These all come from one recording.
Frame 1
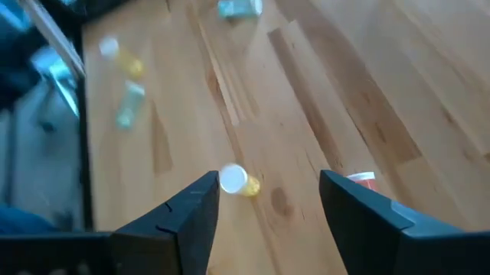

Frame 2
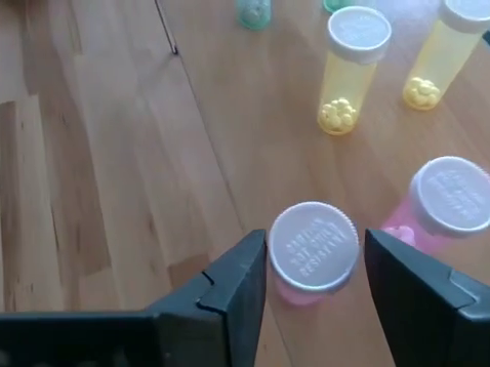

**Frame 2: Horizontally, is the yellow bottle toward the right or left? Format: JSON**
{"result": "right"}

